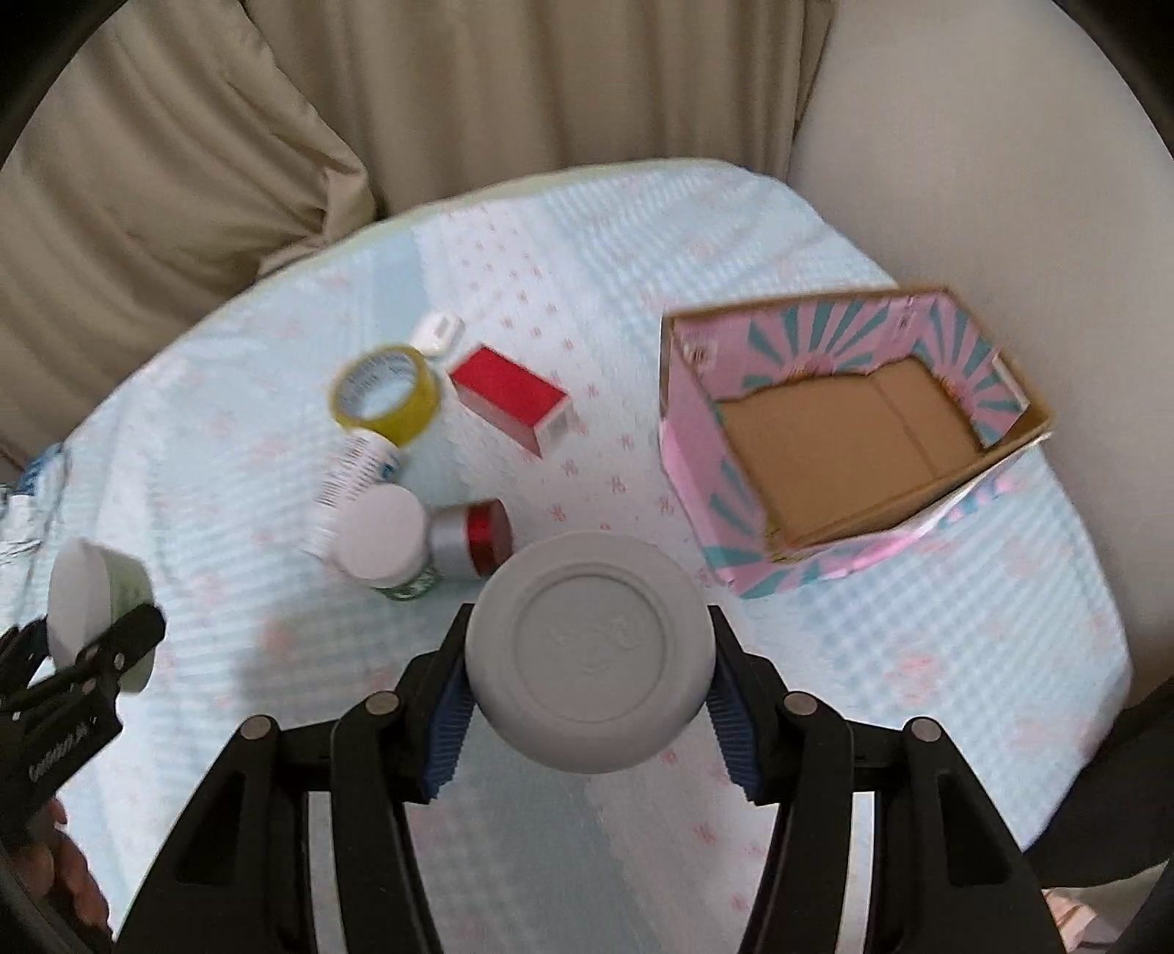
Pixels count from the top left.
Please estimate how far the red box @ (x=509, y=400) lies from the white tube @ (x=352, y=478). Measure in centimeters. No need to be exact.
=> 12 cm
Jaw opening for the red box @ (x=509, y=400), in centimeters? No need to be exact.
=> 5 cm
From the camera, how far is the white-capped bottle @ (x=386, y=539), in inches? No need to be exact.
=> 10 in
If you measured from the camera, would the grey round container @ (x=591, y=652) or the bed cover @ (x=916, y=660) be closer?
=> the grey round container
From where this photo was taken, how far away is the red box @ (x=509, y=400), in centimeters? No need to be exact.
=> 31 cm
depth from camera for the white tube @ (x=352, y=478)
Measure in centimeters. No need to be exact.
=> 28 cm
